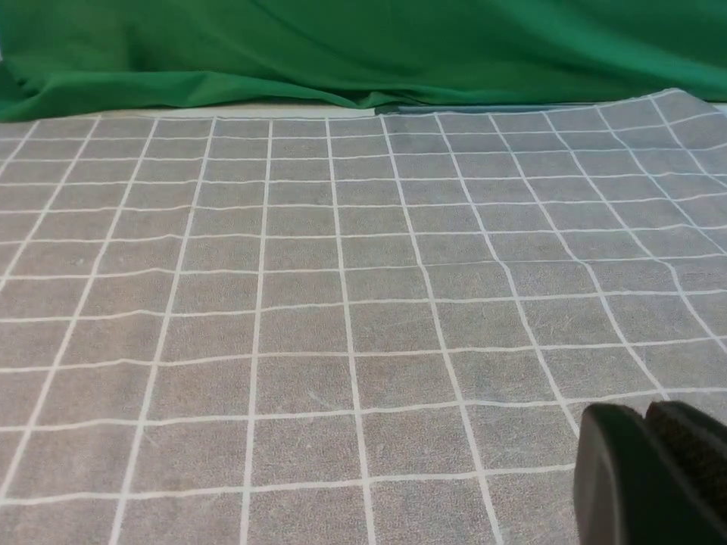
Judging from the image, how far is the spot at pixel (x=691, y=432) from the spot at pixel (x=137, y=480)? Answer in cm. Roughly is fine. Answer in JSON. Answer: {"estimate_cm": 24}
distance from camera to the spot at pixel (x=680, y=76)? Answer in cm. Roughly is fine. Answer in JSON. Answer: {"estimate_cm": 63}
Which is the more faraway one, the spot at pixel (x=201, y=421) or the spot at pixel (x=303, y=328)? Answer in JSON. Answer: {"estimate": "spot at pixel (x=303, y=328)"}
